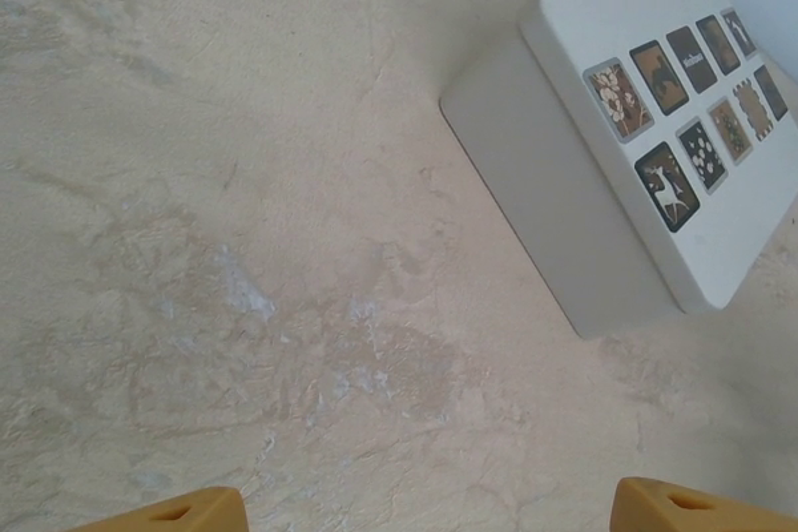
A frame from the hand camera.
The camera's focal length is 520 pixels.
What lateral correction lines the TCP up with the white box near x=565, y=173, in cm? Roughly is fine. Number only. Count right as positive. 7
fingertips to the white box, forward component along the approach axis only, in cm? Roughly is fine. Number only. 20
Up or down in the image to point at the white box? up
